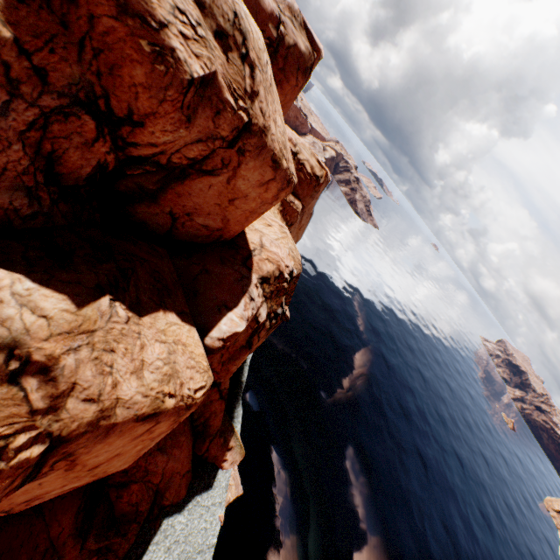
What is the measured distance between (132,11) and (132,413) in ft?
48.3

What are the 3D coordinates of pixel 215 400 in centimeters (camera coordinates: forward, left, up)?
(2483, 570, -1067)

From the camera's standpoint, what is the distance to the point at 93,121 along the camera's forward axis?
1042 centimetres

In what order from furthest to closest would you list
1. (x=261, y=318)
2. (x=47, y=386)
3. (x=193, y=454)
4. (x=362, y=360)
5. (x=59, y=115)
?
1. (x=362, y=360)
2. (x=193, y=454)
3. (x=261, y=318)
4. (x=59, y=115)
5. (x=47, y=386)

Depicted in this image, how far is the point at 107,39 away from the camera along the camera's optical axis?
921cm

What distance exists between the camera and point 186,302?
17.8 metres

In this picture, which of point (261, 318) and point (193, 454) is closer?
point (261, 318)

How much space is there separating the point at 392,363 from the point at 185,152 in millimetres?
69817

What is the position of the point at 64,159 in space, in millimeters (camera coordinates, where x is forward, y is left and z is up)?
(10547, 8124, 4532)

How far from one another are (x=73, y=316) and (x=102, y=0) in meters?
10.2

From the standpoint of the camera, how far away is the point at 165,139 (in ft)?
38.9

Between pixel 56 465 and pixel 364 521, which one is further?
pixel 364 521

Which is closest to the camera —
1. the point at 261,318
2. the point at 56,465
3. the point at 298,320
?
the point at 56,465

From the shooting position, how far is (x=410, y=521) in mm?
42562

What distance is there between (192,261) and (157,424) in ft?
35.3

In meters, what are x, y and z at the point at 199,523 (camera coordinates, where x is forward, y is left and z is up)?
(23.16, 6.69, -20.15)

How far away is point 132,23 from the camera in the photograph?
9.23 m

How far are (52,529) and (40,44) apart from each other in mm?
22188

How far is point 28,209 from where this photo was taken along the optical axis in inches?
399

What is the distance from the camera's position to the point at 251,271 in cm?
2303

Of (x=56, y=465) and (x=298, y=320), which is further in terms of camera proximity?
(x=298, y=320)

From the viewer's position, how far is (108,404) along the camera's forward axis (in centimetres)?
1079

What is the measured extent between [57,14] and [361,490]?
5167 cm
